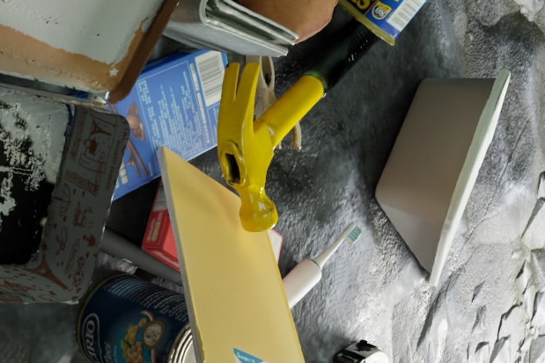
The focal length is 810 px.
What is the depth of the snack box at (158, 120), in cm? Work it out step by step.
Edge pixels: (222, 53), (113, 199)
True size ≈ 14.5 cm
Size in the image = √((222 - 113)² + (199 - 53)²) = 182 px
Distance = focal length × true size / size in the image = 810 × 14.5 / 182 = 64.5 cm
